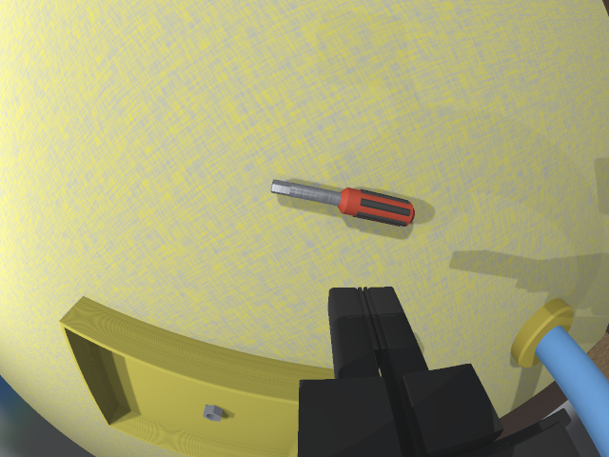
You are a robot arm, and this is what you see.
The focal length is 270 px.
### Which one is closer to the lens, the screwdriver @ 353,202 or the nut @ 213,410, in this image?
the screwdriver

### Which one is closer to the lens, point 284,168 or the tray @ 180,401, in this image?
point 284,168

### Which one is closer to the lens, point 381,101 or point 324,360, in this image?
point 381,101

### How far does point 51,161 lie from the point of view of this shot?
I'd estimate 137 mm.

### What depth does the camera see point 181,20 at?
Depth: 111 mm.

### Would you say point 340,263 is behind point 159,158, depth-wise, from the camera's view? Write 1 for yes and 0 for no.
1

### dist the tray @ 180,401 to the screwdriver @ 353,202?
Just about 273 mm.

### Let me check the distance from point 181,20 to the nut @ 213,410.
Estimated: 326 mm.

